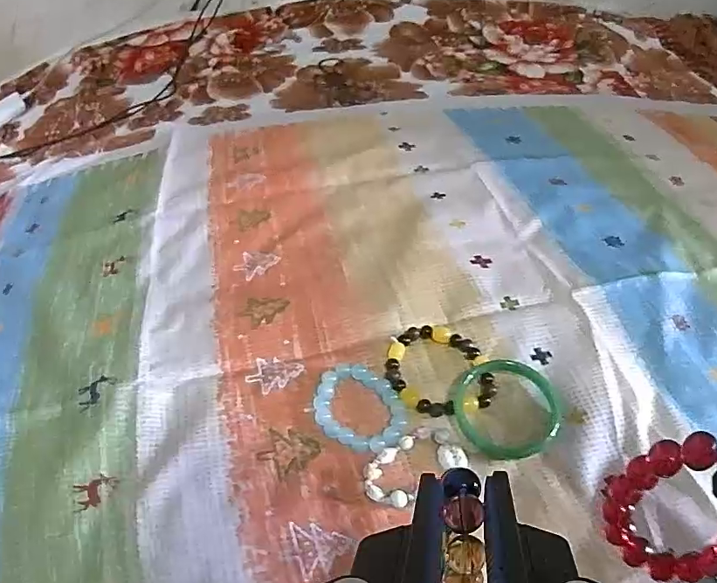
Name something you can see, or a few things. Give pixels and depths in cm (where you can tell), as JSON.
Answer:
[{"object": "green bangle", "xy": [507, 410]}, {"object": "light blue bracelet", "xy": [359, 410]}, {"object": "white bead bracelet", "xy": [405, 471]}, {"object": "striped cloth", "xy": [104, 327], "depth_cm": 42.3}, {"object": "multicoloured bead bracelet", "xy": [459, 554]}]

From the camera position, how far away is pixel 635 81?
2.771 ft

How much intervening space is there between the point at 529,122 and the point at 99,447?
644 millimetres

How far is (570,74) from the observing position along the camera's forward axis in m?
0.837

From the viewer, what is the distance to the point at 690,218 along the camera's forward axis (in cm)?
52.1

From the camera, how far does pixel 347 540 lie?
282mm

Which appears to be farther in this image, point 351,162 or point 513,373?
point 351,162

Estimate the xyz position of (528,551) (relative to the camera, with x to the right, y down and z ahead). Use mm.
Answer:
(28, 45, 81)

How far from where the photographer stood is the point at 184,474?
0.317 metres

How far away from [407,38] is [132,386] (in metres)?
0.750

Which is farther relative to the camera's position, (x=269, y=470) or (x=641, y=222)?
(x=641, y=222)

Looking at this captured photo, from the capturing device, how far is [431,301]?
1.392 ft

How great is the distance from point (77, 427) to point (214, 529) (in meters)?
0.141

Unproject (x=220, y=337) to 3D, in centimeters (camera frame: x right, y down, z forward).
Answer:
(-10.9, 3.4, 41.0)

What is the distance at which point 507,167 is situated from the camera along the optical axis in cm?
59.3

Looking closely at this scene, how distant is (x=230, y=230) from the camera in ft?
1.691

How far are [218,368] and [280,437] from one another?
0.262 feet
